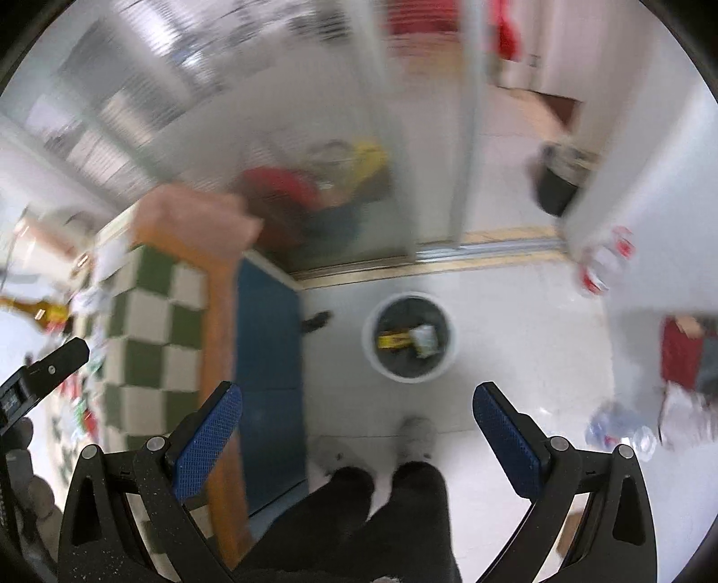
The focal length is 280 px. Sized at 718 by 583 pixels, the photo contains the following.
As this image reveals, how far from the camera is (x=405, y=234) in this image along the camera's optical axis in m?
0.849

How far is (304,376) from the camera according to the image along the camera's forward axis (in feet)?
3.356

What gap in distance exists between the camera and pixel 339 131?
0.456 meters

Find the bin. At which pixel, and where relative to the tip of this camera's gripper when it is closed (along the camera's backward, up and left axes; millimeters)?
[411,337], offset (-746, -66, -165)

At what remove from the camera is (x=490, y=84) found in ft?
4.190

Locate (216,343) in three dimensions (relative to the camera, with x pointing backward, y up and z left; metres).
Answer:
(-0.484, -0.074, 0.280)

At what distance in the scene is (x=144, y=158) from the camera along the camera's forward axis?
1.379 ft

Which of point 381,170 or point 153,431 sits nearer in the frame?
point 153,431

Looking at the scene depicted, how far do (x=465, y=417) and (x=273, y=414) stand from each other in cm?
64.5

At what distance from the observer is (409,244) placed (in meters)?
0.912

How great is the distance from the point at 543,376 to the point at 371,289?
29.69 inches

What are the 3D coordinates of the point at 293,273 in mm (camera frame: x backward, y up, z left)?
(-1150, 136, 283)

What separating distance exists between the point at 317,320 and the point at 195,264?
64.4 centimetres

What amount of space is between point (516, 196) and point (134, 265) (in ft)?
4.466

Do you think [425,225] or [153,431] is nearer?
[153,431]

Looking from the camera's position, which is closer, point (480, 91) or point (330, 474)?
point (480, 91)

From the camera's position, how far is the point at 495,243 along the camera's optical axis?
1.007 metres

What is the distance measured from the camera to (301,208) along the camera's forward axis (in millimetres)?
712
